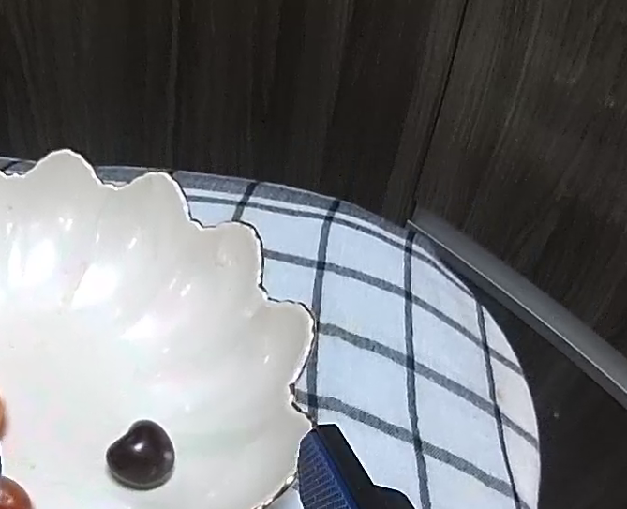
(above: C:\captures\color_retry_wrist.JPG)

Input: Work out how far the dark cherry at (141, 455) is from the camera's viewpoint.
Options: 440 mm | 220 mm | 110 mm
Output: 220 mm
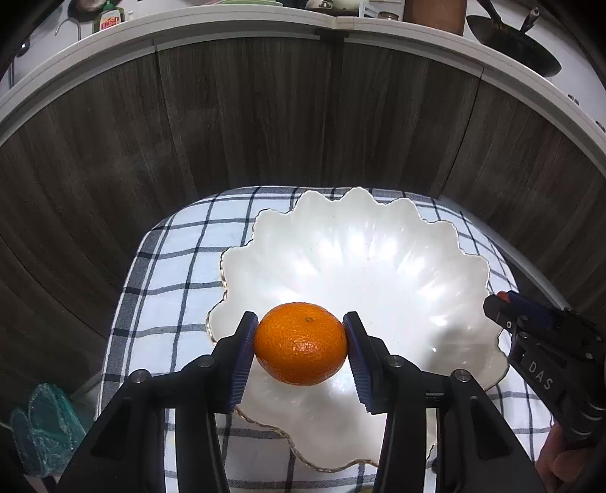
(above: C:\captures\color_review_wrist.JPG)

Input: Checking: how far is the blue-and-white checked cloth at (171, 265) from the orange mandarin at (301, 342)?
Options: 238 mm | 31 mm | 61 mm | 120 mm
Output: 238 mm
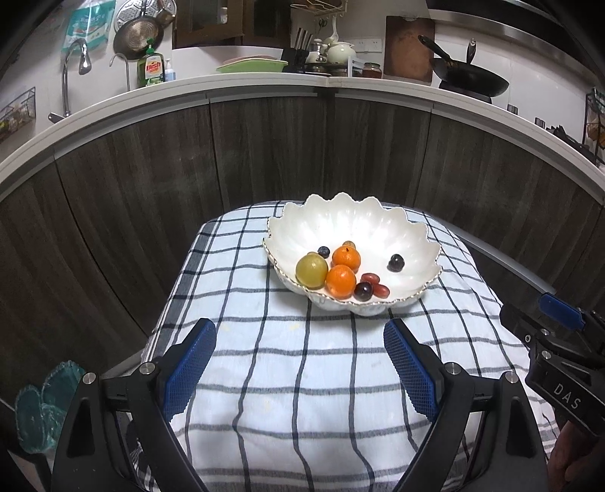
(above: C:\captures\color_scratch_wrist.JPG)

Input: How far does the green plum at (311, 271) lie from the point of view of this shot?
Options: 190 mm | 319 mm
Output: 319 mm
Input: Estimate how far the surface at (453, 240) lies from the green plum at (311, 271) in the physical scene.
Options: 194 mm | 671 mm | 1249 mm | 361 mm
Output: 361 mm
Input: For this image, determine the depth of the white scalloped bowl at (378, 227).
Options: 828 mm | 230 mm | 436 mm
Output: 436 mm
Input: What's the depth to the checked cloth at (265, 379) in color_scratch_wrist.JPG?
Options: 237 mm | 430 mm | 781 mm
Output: 237 mm
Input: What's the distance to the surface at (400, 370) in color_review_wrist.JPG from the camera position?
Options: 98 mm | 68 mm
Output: 68 mm
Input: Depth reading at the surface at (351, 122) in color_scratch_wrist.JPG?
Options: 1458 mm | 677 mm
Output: 677 mm
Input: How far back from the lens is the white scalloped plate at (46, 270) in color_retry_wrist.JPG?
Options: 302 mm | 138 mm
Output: 302 mm
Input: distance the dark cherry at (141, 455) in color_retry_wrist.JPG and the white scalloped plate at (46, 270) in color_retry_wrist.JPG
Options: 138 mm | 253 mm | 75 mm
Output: 138 mm
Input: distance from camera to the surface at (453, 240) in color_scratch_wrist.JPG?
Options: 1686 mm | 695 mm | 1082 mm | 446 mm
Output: 446 mm
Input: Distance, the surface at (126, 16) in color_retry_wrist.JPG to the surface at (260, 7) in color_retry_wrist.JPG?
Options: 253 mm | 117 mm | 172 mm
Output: 172 mm
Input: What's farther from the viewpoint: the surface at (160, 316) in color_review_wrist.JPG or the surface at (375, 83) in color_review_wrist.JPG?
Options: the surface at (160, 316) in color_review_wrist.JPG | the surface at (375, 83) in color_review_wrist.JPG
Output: the surface at (375, 83) in color_review_wrist.JPG
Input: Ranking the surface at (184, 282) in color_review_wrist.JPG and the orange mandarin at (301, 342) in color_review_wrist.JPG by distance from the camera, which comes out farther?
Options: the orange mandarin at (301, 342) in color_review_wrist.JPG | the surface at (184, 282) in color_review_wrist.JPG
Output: the surface at (184, 282) in color_review_wrist.JPG
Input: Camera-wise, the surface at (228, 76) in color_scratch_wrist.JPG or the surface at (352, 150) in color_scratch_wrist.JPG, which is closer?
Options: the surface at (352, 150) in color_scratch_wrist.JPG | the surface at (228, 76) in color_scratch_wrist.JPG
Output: the surface at (228, 76) in color_scratch_wrist.JPG
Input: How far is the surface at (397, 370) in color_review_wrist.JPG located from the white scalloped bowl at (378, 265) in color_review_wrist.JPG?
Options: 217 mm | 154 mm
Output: 217 mm
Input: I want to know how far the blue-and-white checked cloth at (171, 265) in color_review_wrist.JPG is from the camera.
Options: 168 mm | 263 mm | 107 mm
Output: 263 mm
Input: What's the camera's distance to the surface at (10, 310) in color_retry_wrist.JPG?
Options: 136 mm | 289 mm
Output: 289 mm
